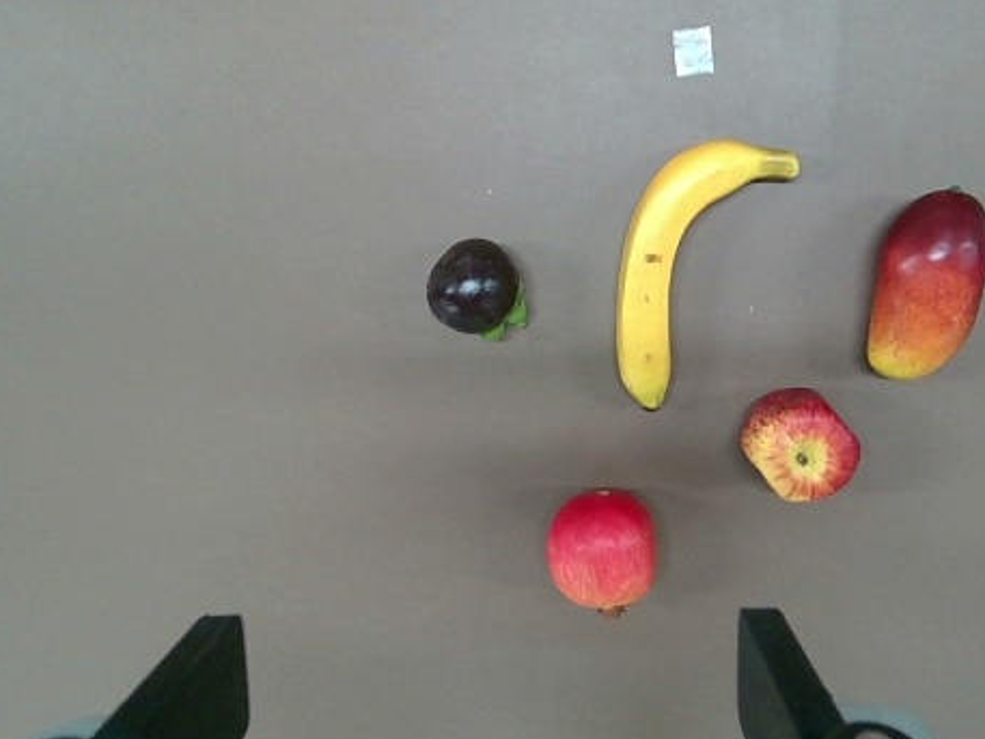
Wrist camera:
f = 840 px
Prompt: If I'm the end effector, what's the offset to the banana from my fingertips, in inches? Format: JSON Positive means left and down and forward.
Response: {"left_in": -4.3, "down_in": -4.7, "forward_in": 14.7}

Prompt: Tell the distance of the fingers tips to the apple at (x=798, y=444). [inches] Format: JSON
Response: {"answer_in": 15.5}

